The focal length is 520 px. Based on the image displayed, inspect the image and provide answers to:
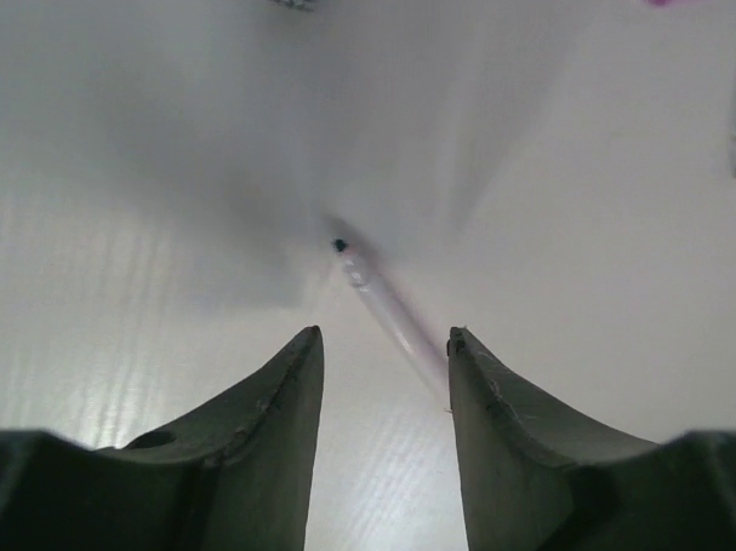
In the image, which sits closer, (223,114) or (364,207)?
(223,114)

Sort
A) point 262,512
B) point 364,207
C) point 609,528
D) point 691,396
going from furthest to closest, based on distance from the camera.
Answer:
1. point 691,396
2. point 364,207
3. point 262,512
4. point 609,528

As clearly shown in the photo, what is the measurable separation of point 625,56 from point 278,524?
15.6 cm

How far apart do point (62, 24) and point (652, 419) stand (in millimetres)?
272

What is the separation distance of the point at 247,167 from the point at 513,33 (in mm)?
81

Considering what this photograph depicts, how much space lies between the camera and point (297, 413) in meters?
0.103

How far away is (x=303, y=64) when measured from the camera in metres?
0.130

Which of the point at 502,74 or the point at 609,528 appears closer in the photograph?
the point at 609,528

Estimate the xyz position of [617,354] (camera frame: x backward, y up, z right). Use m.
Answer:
(-0.214, -0.033, 0.105)

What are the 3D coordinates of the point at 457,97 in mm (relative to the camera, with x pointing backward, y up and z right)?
(-144, 50, 25)

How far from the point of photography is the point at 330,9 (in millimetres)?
126

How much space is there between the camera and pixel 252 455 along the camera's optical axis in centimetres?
7.1

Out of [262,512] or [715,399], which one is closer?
[262,512]

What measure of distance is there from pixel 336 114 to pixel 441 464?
15.0 cm

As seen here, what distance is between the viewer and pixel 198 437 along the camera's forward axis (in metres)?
0.075

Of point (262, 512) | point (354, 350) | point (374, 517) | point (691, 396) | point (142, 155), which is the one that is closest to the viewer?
point (262, 512)

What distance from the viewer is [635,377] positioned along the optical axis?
0.740 ft

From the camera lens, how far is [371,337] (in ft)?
0.575

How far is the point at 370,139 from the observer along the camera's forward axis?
0.143 metres

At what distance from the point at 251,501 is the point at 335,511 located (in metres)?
0.156

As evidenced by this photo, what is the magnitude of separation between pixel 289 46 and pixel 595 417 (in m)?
0.200

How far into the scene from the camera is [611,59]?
5.96 inches

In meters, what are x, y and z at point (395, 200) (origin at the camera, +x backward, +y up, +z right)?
(-0.154, 0.022, 0.008)
